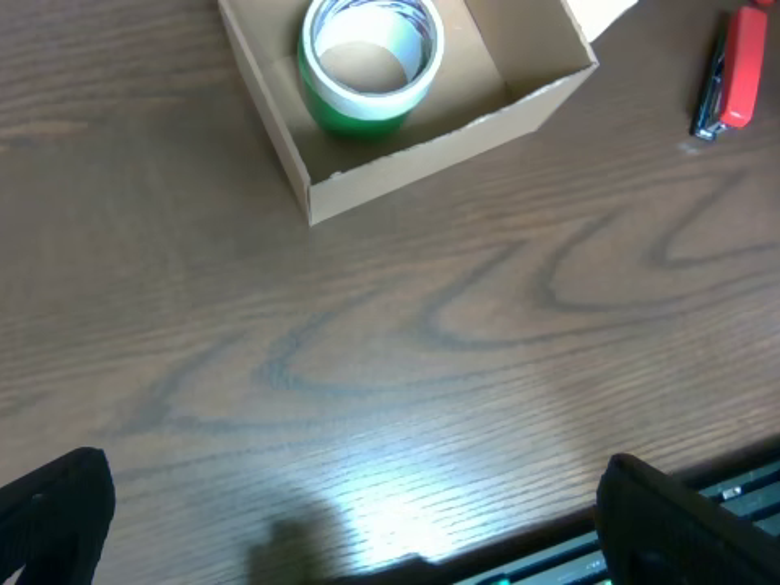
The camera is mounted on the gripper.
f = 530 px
Prompt: sideways + vertical offset from gripper axis to the tape roll seen at (x=397, y=25)
Report lengths in inches.
Response: 1.2 inches to the right and 3.1 inches up.

Prompt: How far are the gripper fingertips from the box seen at (x=519, y=62) (inches)?
Response: I'd put it at 14.8 inches.

Prompt: How far does the TCP still need to travel forward to reach the level of the tape roll seen at (x=397, y=25) (inches)?
Response: Estimated 13.3 inches.

